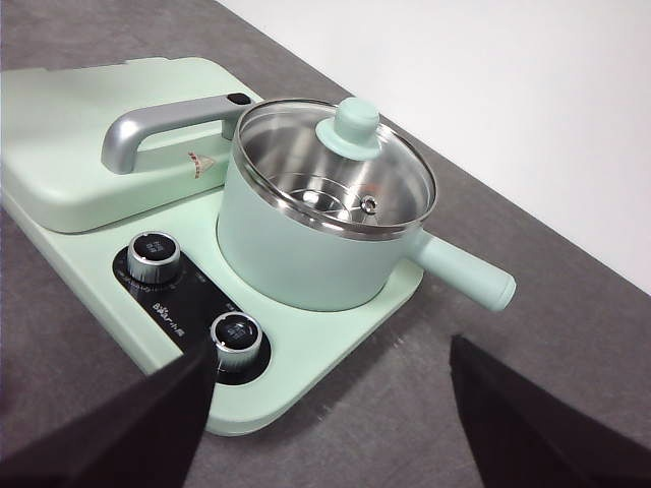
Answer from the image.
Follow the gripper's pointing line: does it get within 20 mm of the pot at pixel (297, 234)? no
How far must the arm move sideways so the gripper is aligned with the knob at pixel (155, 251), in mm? Lining my fingers up with the knob at pixel (155, 251) takes a sideways move of 122 mm left.
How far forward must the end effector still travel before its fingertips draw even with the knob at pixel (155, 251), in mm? Depth-wise, along the approach, the knob at pixel (155, 251) lies in front of the fingers by 186 mm.
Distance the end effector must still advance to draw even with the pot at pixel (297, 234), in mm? The axial distance from the jaws to the pot at pixel (297, 234) is 177 mm.
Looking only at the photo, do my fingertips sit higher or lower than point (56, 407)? In the photo, the fingertips appear higher than point (56, 407).
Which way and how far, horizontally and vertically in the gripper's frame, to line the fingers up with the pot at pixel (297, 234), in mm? To center the pot at pixel (297, 234) on the tool axis, the gripper moves 24 mm left and 31 mm down.
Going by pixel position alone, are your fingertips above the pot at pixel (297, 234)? No.
